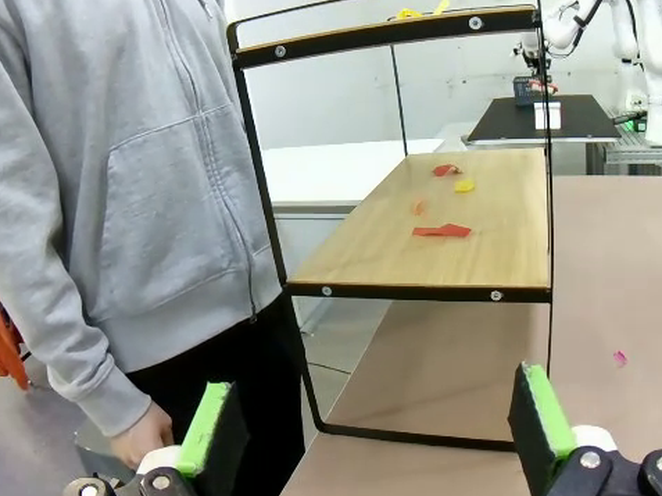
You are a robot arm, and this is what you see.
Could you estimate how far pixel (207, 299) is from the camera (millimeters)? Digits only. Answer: 568
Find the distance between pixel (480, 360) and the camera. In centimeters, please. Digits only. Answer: 43.0
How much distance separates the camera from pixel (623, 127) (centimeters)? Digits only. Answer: 199.7
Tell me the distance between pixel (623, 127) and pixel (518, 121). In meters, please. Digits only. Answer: 0.537
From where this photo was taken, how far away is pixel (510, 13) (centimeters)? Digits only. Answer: 25.2
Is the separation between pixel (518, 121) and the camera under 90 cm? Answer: no
